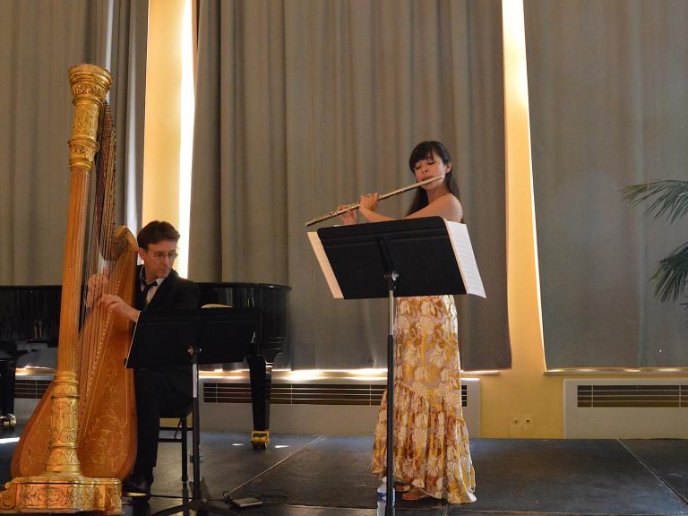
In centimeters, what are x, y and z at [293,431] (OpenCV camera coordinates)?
(-31, 105, 481)

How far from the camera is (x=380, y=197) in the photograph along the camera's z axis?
275 centimetres

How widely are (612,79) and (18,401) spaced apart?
429 cm

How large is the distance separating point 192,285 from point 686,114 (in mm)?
2990

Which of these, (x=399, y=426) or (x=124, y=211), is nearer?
(x=399, y=426)

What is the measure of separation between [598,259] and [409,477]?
2.08 meters

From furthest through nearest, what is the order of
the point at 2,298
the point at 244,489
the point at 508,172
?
the point at 508,172 → the point at 2,298 → the point at 244,489

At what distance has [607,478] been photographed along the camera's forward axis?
11.3 ft

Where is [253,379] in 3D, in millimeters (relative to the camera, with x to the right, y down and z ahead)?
(-478, 644, 4204)

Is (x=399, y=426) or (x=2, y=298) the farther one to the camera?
(x=2, y=298)

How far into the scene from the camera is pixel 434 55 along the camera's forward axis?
473cm

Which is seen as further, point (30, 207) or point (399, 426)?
point (30, 207)

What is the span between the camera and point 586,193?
4.54 metres

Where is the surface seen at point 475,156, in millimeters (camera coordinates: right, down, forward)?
(772, -598, 4673)

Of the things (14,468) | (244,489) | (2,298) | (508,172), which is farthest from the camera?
(508,172)

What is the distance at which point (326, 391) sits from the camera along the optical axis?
189 inches

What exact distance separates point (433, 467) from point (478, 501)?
240 millimetres

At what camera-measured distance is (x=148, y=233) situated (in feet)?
10.7

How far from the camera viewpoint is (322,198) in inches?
191

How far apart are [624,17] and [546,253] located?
1.42 meters

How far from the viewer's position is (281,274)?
4915mm

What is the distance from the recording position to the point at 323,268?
2.55 metres

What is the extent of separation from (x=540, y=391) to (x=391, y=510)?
2419 millimetres
